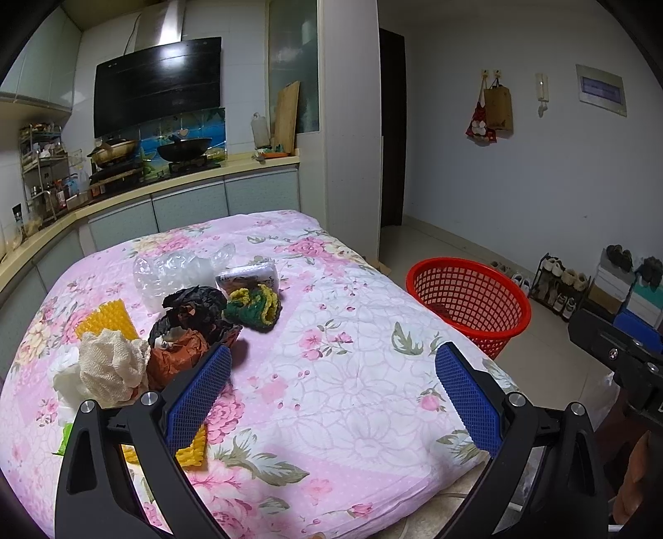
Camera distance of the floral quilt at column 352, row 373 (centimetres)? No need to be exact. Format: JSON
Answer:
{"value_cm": 21}
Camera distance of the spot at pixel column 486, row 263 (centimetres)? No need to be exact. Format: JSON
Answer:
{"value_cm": 179}
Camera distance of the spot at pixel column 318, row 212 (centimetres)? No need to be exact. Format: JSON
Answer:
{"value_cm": 118}
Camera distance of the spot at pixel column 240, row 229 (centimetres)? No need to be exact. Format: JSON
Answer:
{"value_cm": 52}
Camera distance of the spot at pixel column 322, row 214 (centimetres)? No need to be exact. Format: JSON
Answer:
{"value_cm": 115}
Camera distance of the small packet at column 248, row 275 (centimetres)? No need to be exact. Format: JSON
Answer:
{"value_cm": 28}
